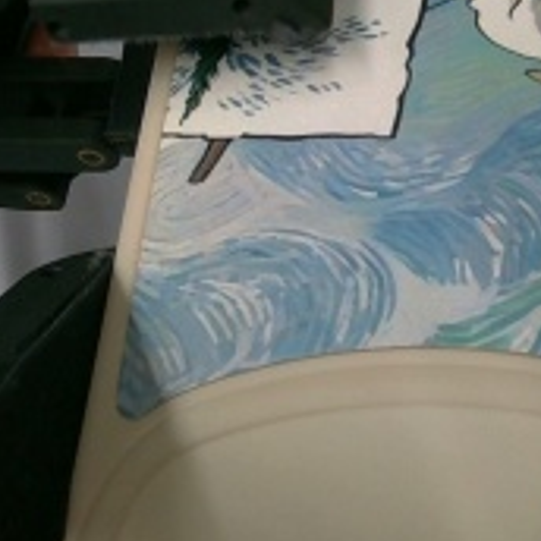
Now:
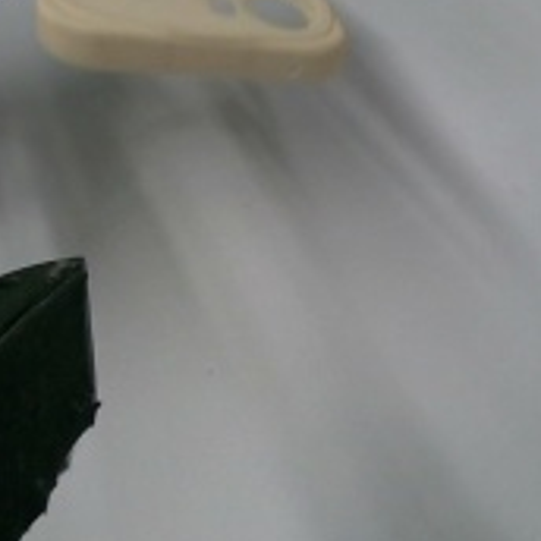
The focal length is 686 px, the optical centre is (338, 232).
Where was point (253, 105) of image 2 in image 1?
hidden
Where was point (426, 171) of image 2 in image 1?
out of view
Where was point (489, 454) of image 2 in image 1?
out of view
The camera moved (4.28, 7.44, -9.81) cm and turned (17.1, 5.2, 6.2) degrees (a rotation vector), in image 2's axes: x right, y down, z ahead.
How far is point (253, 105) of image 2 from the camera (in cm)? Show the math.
In image 1: hidden, so can't triangulate
Depth ≈ 31.0 cm
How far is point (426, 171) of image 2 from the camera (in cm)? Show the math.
In image 1: out of view, so can't triangulate
Depth ≈ 26.1 cm
